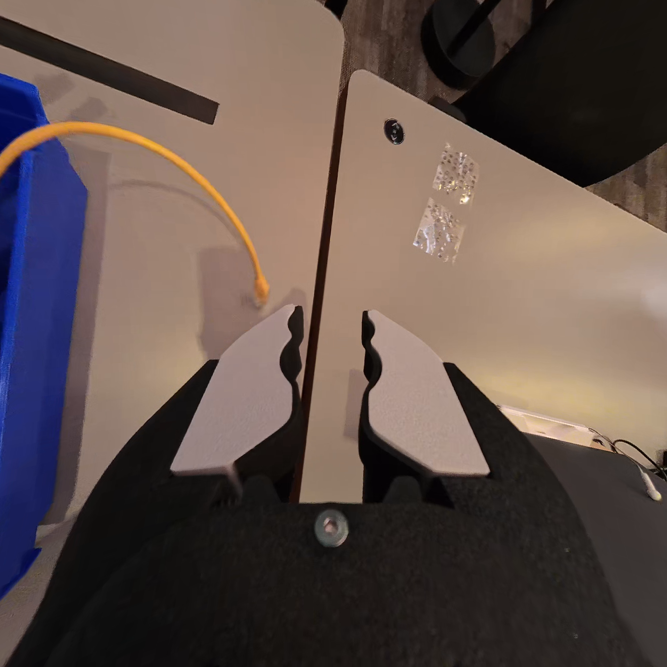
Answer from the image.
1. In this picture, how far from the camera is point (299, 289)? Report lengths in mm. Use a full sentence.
The depth of point (299, 289) is 309 mm.
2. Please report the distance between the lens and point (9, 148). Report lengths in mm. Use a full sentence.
Along the camera's viewing axis, point (9, 148) is 149 mm out.
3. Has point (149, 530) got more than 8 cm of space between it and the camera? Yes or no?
no
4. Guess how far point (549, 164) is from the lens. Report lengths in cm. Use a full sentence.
Looking through the camera, point (549, 164) is about 67.9 cm away.
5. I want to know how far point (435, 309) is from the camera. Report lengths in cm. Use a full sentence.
Relative to the camera, point (435, 309) sits at a depth of 42.1 cm.
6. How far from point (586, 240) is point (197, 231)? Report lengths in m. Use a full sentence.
Going straight from point (197, 231) to point (586, 240) covers 0.725 m.
